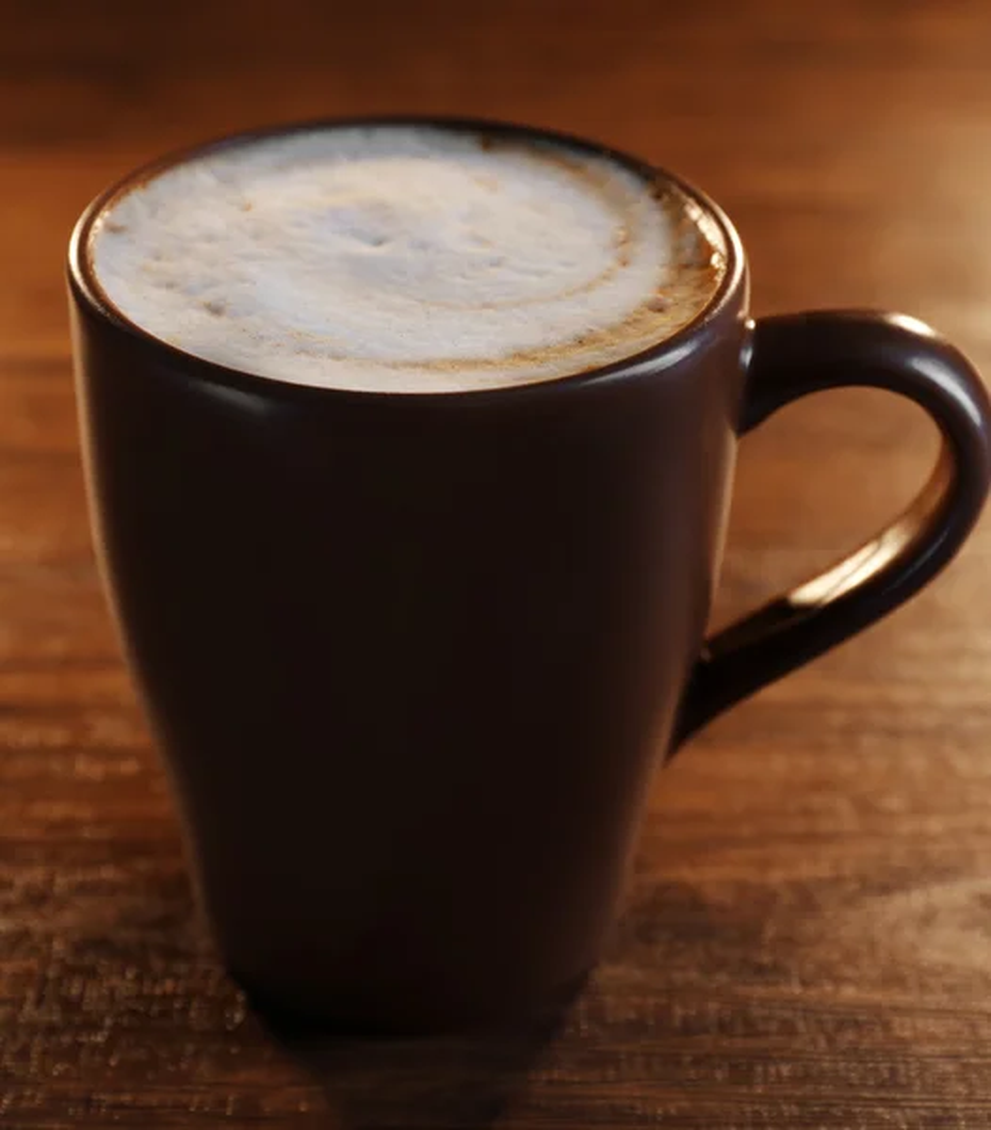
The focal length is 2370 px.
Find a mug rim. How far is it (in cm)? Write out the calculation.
Pixel: (413, 396)
Opposite edges: (68, 255), (741, 277)
Size in pixels = √((741 - 68)² + (277 - 255)²) = 673 px
Physical size ≈ 8.5 cm
Distance = focal length · physical size / size in pixels = 2370 · 8.5 / 673 = 29.9 cm
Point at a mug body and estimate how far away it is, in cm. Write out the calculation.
Pixel: (409, 646)
Opposite edges: (417, 1023), (537, 134)
Size in pixels = √((537 - 417)² + (1023 - 134)²) = 897 px
Physical size ≈ 11.7 cm
Distance = focal length · physical size / size in pixels = 2370 · 11.7 / 897 = 30.9 cm
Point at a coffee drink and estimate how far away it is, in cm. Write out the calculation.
Pixel: (406, 260)
Opposite edges: (89, 255), (722, 260)
Size in pixels = √((722 - 89)² + (260 - 255)²) = 633 px
Physical size ≈ 8.6 cm
Distance = focal length · physical size / size in pixels = 2370 · 8.6 / 633 = 32.2 cm
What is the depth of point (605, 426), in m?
0.292
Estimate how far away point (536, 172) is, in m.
0.347
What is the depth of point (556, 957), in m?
0.350
